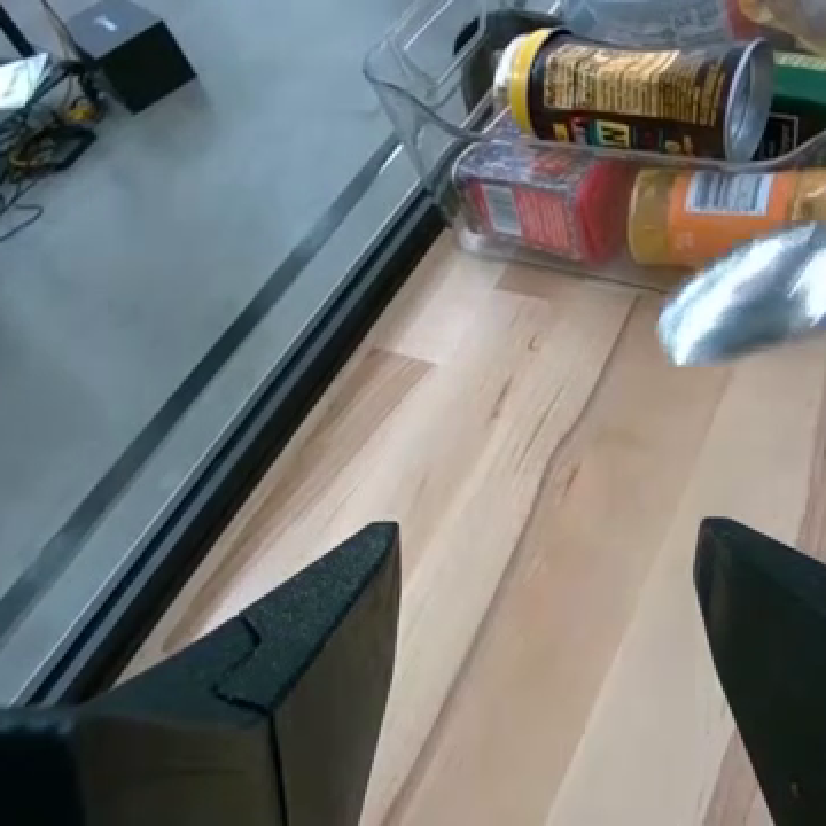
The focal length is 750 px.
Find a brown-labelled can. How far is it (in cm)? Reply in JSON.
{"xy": [675, 102], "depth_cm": 30.2}
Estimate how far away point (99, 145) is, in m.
2.659
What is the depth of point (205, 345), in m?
1.845
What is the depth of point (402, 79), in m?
0.361
